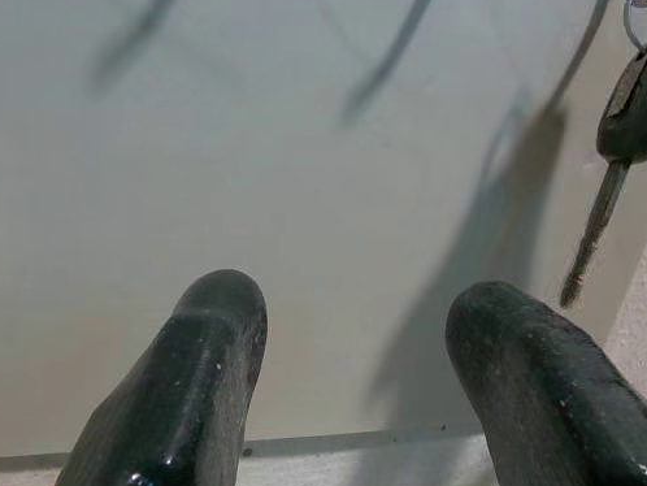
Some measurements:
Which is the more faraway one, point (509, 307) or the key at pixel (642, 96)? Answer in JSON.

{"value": "key at pixel (642, 96)"}

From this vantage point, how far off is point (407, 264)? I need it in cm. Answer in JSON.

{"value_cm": 18.2}

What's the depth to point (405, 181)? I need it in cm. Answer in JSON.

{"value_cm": 16.9}

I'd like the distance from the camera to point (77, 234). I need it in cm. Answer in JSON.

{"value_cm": 14.0}

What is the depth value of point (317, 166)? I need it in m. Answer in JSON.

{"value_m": 0.157}

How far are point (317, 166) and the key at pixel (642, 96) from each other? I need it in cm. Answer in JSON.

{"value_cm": 9.6}

